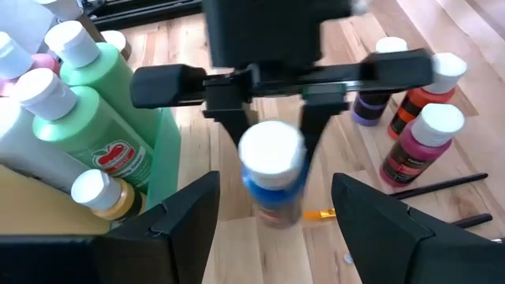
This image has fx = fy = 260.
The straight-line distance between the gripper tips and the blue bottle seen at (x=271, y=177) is 0.2 in.
